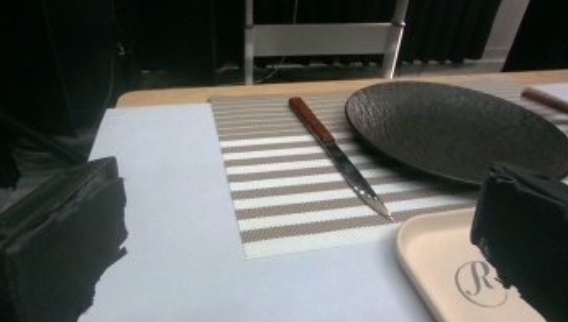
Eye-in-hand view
[request] Estimate how far from the lens the knife located at column 337, row 155 is. Give it in centimeters.
[reply] 33.3
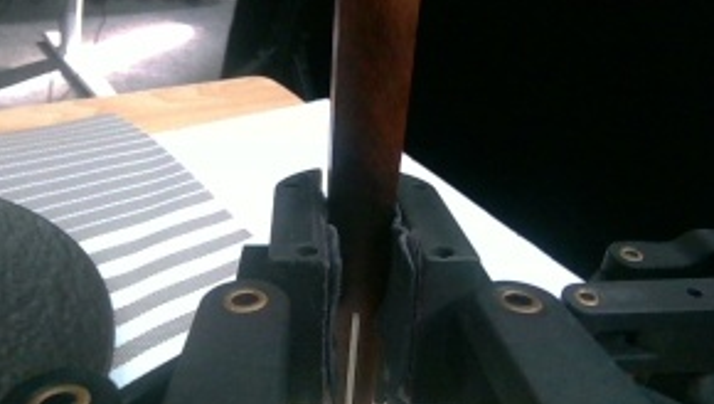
[request] Estimate how far from the lens the brown wooden handle located at column 375, row 65 is. Give it in centimeters.
[reply] 8.3
